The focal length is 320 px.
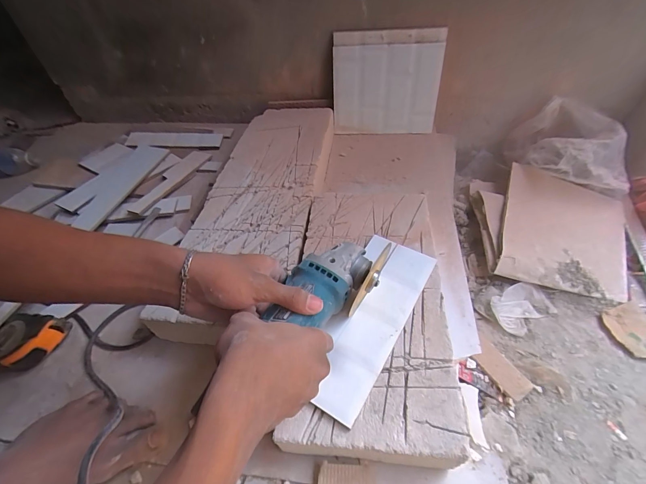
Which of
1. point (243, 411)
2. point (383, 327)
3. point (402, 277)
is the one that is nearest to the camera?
point (243, 411)

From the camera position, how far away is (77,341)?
0.495m

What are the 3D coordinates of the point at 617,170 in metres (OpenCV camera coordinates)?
(0.673, -0.164, 0.727)

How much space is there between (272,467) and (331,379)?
0.433ft

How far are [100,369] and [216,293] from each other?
315mm

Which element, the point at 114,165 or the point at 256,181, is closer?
the point at 256,181

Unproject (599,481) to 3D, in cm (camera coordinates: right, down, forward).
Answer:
(39.2, 33.9, 45.1)

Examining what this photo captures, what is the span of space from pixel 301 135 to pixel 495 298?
529 mm

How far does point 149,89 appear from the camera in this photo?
86.8 centimetres

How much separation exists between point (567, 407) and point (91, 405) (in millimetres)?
700

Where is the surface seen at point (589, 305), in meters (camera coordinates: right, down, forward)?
(0.542, 0.129, 0.648)

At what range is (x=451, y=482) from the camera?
350mm

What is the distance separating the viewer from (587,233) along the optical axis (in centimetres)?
71.0

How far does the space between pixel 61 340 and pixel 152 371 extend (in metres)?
0.160

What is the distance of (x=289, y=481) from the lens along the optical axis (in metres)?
0.361

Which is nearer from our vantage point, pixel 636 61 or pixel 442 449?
pixel 442 449

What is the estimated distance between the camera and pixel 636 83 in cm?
72.7

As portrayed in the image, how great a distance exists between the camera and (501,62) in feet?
2.489

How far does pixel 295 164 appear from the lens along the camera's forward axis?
63.6 cm

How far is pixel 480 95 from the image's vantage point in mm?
797

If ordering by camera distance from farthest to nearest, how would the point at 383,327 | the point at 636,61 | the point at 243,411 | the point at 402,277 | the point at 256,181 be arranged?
1. the point at 636,61
2. the point at 256,181
3. the point at 402,277
4. the point at 383,327
5. the point at 243,411

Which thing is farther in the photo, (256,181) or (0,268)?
(256,181)

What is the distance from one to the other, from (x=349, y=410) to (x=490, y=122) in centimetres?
79.9
